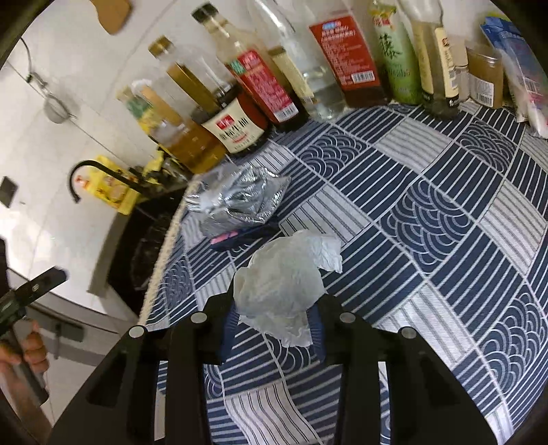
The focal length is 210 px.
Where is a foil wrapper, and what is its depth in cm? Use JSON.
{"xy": [233, 196], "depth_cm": 19.5}
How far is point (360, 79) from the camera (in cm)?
20.9
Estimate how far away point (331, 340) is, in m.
0.067
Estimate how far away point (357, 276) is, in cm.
16.5
